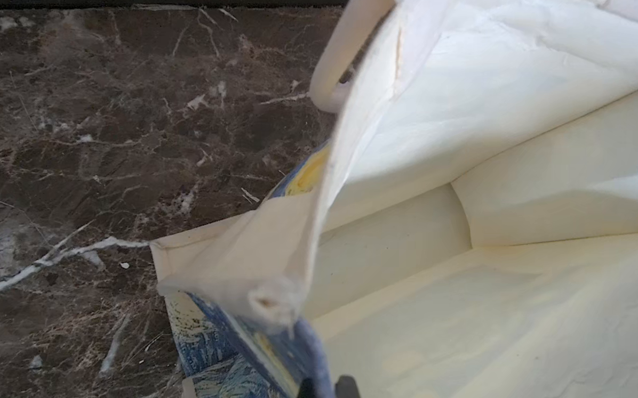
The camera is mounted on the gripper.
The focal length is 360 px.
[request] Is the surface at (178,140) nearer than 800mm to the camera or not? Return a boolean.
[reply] True
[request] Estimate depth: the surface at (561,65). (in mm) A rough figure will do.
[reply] 181mm.
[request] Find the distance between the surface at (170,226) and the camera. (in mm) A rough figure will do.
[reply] 317mm.
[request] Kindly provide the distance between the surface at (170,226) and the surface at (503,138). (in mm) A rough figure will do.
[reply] 285mm.
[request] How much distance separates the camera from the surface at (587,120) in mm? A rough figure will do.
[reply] 247mm.
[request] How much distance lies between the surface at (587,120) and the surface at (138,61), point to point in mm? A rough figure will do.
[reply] 372mm.
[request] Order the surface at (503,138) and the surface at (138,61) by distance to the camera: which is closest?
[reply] The surface at (503,138).
